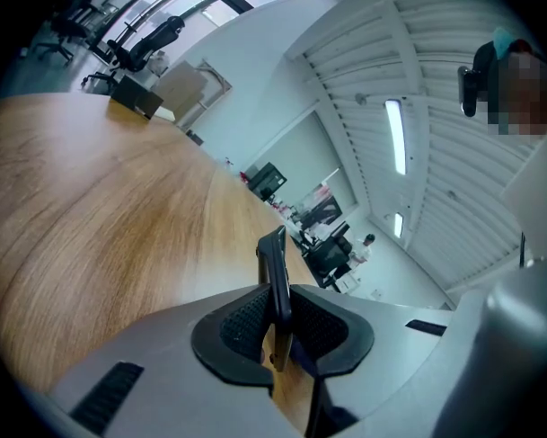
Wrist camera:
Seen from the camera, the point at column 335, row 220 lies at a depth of 4.6 metres.
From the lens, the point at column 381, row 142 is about 1.9 metres away.
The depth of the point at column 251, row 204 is 0.6 metres.
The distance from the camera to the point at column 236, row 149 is 2.3 metres.
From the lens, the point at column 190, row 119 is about 1.7 metres away.
